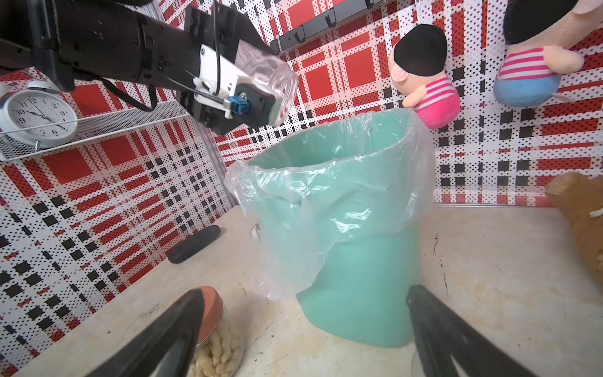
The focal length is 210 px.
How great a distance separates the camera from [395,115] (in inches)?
12.03

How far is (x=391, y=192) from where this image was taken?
7.37 inches

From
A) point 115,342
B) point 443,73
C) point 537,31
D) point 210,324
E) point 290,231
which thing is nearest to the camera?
point 290,231

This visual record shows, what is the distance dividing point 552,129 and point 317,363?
577mm

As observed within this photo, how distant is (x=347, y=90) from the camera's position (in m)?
0.559

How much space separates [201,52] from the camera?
0.700 ft

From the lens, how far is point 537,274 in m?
0.311

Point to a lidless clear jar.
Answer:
(277, 76)

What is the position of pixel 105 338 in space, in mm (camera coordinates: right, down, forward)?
(-430, 307, 455)

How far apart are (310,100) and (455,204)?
18.03 inches

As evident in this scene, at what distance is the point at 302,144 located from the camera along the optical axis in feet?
1.320

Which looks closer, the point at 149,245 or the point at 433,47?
the point at 433,47

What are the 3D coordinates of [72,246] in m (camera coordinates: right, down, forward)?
(-0.613, 0.150, 0.559)

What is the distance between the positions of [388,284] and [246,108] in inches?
8.97

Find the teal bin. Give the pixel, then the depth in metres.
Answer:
[359, 293], 0.245 metres

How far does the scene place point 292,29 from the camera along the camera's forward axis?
549 millimetres

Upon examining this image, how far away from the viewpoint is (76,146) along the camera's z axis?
56.7 centimetres

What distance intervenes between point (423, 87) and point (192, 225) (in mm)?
848

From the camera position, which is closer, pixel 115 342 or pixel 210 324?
pixel 210 324
